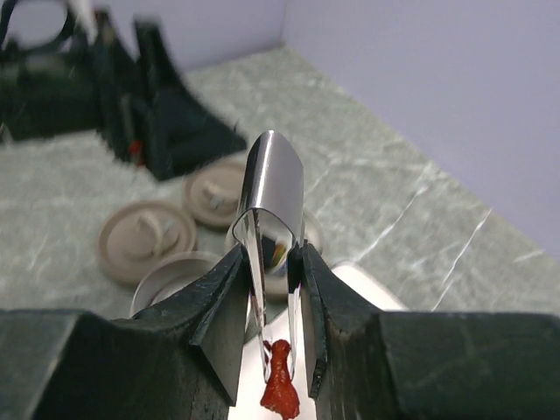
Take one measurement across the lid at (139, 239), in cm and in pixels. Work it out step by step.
True size ≈ 11.1 cm
Endpoints: (100, 264), (183, 212)
Size in pixels = √((183 - 100)² + (264 - 212)²) = 98 px
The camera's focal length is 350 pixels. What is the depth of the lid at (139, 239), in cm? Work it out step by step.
Depth = focal length · true size / size in pixels = 350 · 11.1 / 98 = 39.6 cm
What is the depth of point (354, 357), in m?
0.043
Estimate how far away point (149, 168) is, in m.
0.240
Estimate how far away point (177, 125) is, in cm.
23.8
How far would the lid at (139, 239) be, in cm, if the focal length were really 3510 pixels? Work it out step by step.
Depth = focal length · true size / size in pixels = 3510 · 11.1 / 98 = 397.6 cm
